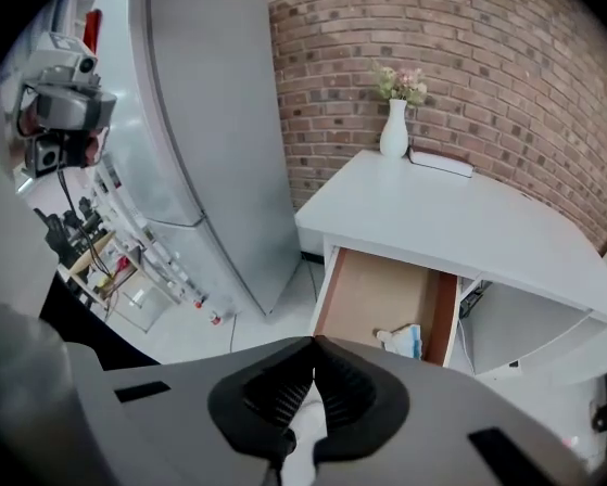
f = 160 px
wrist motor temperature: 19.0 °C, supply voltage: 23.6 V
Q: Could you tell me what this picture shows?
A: A wide-angle view past a black gripper shows a white table with a drawer, a vase of flowers on top, a brick wall behind it and a tall silvery-grey cabinet or fridge to the left.
Q: Between the vase at (394, 129) and the book at (441, 162), which is nearer the lens?
A: book
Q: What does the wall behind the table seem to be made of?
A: Reddish-brown brick
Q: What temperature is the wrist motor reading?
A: 19.0 °C
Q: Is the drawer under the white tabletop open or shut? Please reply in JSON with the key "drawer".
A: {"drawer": "open"}
